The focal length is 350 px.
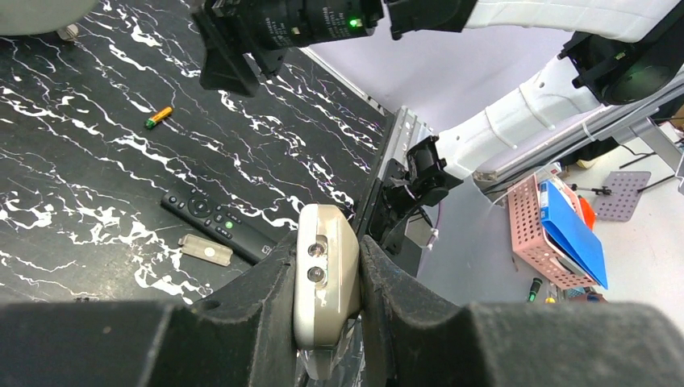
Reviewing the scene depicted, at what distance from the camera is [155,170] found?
42.2cm

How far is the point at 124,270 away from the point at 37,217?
0.310 feet

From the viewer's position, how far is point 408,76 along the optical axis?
2.487ft

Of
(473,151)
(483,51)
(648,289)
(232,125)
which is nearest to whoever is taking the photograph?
(473,151)

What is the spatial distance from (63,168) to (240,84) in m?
0.21

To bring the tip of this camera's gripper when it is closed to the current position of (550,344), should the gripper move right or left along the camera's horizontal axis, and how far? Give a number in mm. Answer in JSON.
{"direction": "right", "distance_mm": 22}

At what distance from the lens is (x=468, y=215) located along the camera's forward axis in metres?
0.76

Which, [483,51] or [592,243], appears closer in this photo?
[483,51]

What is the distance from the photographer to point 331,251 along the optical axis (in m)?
0.11

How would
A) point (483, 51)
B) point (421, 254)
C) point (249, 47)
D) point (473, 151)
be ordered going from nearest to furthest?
point (249, 47) < point (473, 151) < point (421, 254) < point (483, 51)

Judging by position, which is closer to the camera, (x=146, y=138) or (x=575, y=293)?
(x=146, y=138)

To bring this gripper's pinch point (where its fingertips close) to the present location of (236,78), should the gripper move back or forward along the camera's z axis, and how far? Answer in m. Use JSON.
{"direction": "forward", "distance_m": 0.205}

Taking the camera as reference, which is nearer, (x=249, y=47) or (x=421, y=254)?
(x=249, y=47)

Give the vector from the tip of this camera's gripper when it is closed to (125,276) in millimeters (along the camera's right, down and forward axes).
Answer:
(-213, 63, 204)

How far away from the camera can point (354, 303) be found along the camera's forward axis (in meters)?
0.11

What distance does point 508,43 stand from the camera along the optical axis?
651mm

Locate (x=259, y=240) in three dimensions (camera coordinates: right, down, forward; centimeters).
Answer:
(-9.7, 5.5, 44.2)

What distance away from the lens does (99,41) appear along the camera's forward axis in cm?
46.3

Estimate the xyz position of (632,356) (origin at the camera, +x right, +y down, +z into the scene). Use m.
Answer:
(0.027, 0.014, 0.031)

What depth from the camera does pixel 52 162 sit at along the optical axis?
0.36m

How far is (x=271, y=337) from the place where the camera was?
0.08 metres

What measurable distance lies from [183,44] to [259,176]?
24.7 cm

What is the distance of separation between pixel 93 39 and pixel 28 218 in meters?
0.27

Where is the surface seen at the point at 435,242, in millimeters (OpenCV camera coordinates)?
(188, 85, 656)

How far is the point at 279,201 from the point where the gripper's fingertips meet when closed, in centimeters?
36.3

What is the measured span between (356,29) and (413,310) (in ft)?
0.92

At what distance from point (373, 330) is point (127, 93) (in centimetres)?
48.5
